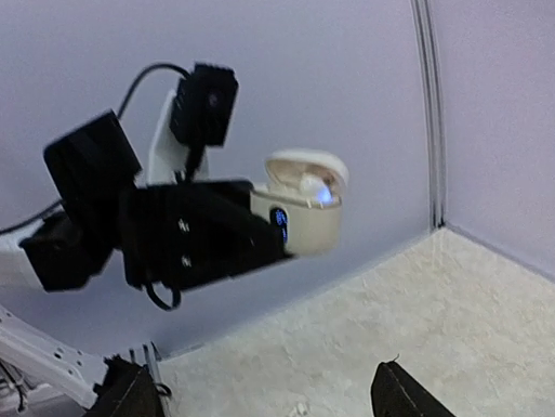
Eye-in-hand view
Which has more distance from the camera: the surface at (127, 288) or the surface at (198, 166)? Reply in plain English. In terms of distance to the camera, between the surface at (198, 166) and the surface at (127, 288) the larger belongs to the surface at (127, 288).
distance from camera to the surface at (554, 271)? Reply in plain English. Relative to the camera, the surface at (554, 271) sits at a depth of 593 mm.
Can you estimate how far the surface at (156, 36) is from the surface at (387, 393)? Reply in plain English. From the surface at (387, 393) to the surface at (156, 36) it is 558 mm.
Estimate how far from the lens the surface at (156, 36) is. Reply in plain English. In camera coordinates, the surface at (156, 36) has a depth of 499 mm.
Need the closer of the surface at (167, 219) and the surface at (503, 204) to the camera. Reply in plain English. Comparing how far the surface at (167, 219) and the surface at (503, 204) are from the camera, the nearer is the surface at (167, 219).
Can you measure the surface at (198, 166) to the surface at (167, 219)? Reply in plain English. A string stretched from the surface at (198, 166) to the surface at (167, 219) would measure 50 mm.
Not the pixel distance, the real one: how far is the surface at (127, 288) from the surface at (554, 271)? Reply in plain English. Measured in 3D, the distance from the surface at (127, 288) to the surface at (554, 271) is 825 mm.
